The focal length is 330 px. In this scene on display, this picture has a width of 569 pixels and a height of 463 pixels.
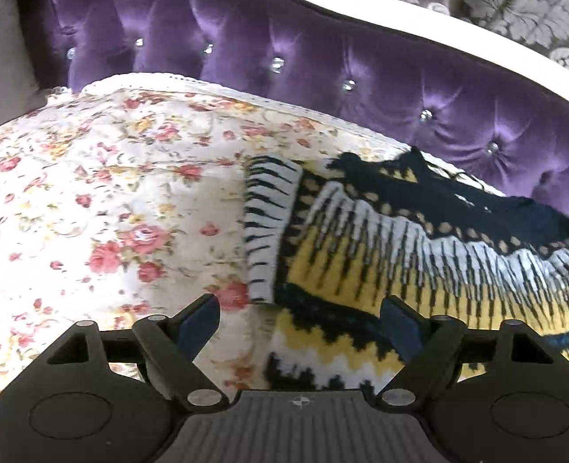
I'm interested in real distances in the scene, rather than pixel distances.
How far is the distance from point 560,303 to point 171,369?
30.7cm

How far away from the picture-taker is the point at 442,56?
304mm

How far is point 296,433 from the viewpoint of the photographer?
5.1cm

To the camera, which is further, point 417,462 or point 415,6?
point 415,6

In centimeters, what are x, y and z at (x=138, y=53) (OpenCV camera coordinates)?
(-19.2, -22.9, 35.1)

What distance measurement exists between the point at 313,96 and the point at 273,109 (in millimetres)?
57

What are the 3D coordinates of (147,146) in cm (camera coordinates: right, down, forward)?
(-12.3, -7.4, 26.9)

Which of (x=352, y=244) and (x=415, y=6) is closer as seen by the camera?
(x=352, y=244)

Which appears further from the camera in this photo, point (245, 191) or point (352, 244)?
point (245, 191)

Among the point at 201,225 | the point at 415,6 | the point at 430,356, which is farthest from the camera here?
the point at 415,6

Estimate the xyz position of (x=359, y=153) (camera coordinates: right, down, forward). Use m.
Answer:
(0.078, -0.081, 0.329)

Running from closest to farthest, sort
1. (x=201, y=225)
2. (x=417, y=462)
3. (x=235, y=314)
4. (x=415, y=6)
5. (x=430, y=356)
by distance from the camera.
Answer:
(x=417, y=462)
(x=430, y=356)
(x=235, y=314)
(x=201, y=225)
(x=415, y=6)

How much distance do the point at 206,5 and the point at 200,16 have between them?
0.60 inches

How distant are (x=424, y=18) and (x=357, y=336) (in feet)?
1.17

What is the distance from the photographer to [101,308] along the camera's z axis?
0.16m

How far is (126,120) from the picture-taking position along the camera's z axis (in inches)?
11.32

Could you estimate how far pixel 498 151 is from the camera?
1.076 ft

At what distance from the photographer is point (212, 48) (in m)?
0.35

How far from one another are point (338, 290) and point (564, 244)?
0.31 meters

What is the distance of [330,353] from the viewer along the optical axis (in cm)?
16.2

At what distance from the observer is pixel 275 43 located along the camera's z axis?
34.1 cm

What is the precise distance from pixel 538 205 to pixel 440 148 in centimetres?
14.7

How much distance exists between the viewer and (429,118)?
1.104ft
